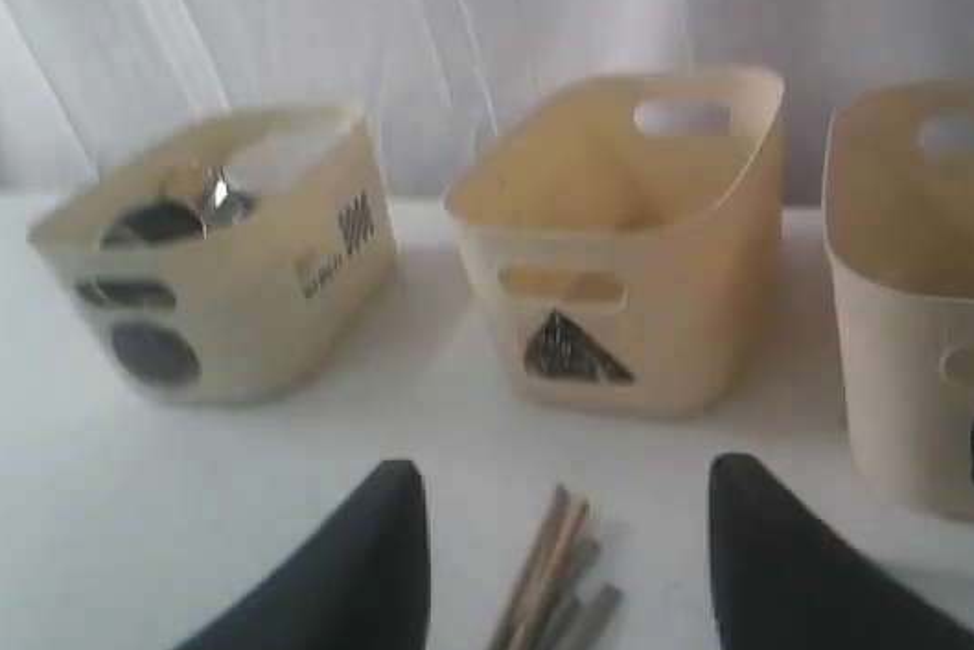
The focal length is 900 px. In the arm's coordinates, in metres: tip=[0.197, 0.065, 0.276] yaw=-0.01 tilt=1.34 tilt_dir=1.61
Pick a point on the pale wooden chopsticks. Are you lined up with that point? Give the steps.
Pale wooden chopsticks: pixel (529, 610)
Spot straight below the gripper: below the picture
Offset right in the picture ≈ -0.056 m
Offset up in the picture ≈ 0.194 m
Picture right, in the arm's axes = (cos(yaw), sin(yaw)) = (cos(-0.01), sin(-0.01)) = (1.000, -0.010)
Picture up, in the arm's axes = (-sin(yaw), cos(yaw)) = (0.010, 1.000)
Move = offset right × picture right + offset up × picture up = -0.056 × (1.000, -0.010) + 0.194 × (0.010, 1.000) = (-0.054, 0.195) m
Target = tip + move = (0.197, 0.065) + (-0.054, 0.195) = (0.143, 0.260) m
Distance to move = √((-0.054)² + 0.195²) = 0.202 m
Lined up (within 0.02 m)? 0.202 ≥ 0.02, so no
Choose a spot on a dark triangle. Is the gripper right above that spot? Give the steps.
Dark triangle: pixel (568, 352)
Spot straight below the gripper: below the picture
Offset right in the picture ≈ -0.029 m
Offset up in the picture ≈ 0.346 m
Picture right, in the arm's axes = (cos(yaw), sin(yaw)) = (cos(-0.01), sin(-0.01)) = (1.000, -0.010)
Picture up, in the arm's axes = (-sin(yaw), cos(yaw)) = (0.010, 1.000)
Move = offset right × picture right + offset up × picture up = -0.029 × (1.000, -0.010) + 0.346 × (0.010, 1.000) = (-0.026, 0.346) m
Target = tip + move = (0.197, 0.065) + (-0.026, 0.346) = (0.171, 0.411) m
Distance to move = √((-0.026)² + 0.346²) = 0.347 m
Lined up (within 0.02 m)? 0.347 ≥ 0.02, so no
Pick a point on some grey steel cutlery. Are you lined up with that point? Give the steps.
Grey steel cutlery: pixel (575, 647)
Spot straight below the gripper: below the picture
Offset right in the picture ≈ -0.035 m
Offset up in the picture ≈ 0.177 m
Picture right, in the arm's axes = (cos(yaw), sin(yaw)) = (cos(-0.01), sin(-0.01)) = (1.000, -0.010)
Picture up, in the arm's axes = (-sin(yaw), cos(yaw)) = (0.010, 1.000)
Move = offset right × picture right + offset up × picture up = -0.035 × (1.000, -0.010) + 0.177 × (0.010, 1.000) = (-0.033, 0.177) m
Target = tip + move = (0.197, 0.065) + (-0.033, 0.177) = (0.164, 0.242) m
Distance to move = √((-0.033)² + 0.177²) = 0.180 m
Lined up (within 0.02 m)? 0.180 ≥ 0.02, so no
